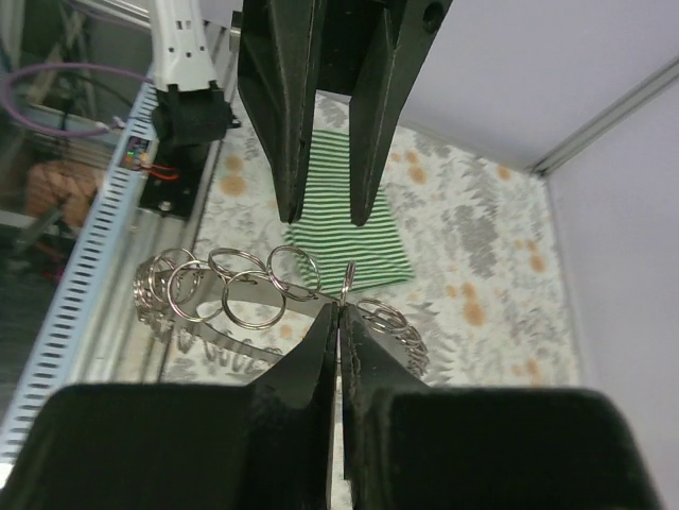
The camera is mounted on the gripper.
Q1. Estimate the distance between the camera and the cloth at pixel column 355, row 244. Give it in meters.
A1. approximately 0.660 metres

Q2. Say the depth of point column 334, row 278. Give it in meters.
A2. approximately 0.616 metres

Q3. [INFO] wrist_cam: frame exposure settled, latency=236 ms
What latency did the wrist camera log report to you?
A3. 236 ms

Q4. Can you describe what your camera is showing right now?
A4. Black gripper jaws hold a curved metal band with many thin metal rings on it, above a patterned tabletop with a striped fabric, while another dark gripper reaches in from the top.

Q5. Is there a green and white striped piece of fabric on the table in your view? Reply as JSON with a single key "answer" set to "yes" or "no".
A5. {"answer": "yes"}

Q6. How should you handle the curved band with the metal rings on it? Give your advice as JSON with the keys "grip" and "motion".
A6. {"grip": "hold the band firmly at its edge, keeping the loose rings out of the jaws", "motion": "move slowly so the rings do not swing or snag on the other gripper"}

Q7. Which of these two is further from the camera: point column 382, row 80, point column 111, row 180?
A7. point column 111, row 180

